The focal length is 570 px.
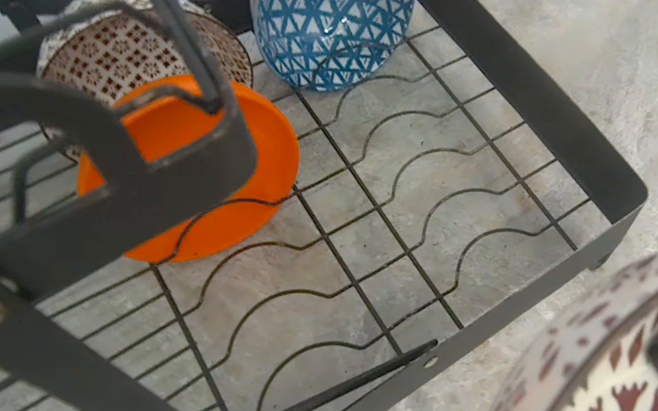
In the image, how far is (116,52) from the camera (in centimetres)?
33.2

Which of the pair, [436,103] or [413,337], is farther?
[436,103]

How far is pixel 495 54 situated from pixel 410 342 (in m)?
0.191

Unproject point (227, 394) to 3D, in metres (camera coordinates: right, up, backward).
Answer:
(-0.052, -0.100, -0.347)

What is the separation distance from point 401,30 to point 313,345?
221 millimetres

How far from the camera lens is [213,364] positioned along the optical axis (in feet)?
1.170

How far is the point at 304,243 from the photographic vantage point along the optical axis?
0.384 meters

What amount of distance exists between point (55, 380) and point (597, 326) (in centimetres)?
11.3

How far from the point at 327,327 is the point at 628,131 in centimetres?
26.1

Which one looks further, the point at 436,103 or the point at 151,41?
the point at 436,103

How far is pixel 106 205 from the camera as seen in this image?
114mm

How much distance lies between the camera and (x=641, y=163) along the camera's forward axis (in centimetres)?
38.3

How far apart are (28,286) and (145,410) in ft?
0.216

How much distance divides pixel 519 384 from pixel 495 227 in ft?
0.967

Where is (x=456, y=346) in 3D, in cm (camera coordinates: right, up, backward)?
(6.9, -7.1, -29.6)

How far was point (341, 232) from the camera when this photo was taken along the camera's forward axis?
383 mm

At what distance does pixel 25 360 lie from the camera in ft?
0.423

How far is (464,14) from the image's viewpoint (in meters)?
0.397

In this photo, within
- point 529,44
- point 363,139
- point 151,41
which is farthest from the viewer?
point 529,44

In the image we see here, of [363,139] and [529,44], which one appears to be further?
[529,44]

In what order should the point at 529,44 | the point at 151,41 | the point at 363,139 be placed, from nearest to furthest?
1. the point at 151,41
2. the point at 363,139
3. the point at 529,44

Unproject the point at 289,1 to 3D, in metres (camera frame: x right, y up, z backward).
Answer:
(-0.023, 0.135, -0.425)

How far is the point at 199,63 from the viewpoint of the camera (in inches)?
4.97
